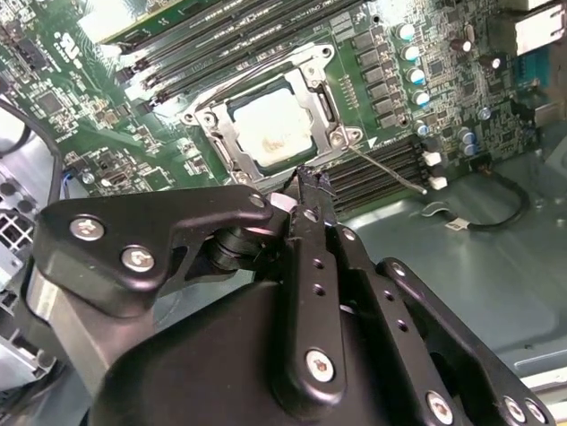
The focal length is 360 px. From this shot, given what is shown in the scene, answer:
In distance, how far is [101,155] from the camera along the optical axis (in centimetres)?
23.9

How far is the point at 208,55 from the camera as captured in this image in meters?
0.204

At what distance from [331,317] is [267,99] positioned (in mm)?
167

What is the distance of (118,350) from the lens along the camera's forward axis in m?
0.063

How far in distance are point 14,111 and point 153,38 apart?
3.94 inches

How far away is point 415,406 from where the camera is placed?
0.207ft

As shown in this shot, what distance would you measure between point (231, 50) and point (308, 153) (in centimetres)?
7.9

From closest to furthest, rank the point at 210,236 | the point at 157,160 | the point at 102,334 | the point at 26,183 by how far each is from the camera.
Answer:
the point at 102,334 < the point at 210,236 < the point at 157,160 < the point at 26,183

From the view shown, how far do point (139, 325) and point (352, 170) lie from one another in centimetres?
20.2

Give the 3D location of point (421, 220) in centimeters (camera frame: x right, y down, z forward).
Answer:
(9.6, 0.5, 24.8)

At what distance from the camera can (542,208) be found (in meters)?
0.204

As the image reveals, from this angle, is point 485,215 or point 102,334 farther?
point 485,215

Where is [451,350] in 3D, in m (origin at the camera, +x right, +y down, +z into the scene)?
(0.045, 0.037, 0.095)

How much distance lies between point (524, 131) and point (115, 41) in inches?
10.09

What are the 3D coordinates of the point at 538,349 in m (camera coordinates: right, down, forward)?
(0.110, 0.059, 0.152)

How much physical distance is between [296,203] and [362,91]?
118 millimetres

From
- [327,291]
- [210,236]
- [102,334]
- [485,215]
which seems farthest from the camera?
[485,215]

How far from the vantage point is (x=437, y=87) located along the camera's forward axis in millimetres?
220

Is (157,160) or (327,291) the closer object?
(327,291)

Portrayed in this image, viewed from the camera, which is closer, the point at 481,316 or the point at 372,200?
the point at 481,316

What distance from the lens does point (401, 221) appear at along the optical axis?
25.6 cm

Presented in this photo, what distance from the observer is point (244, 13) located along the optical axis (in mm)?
194

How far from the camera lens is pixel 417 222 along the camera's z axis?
24.7cm
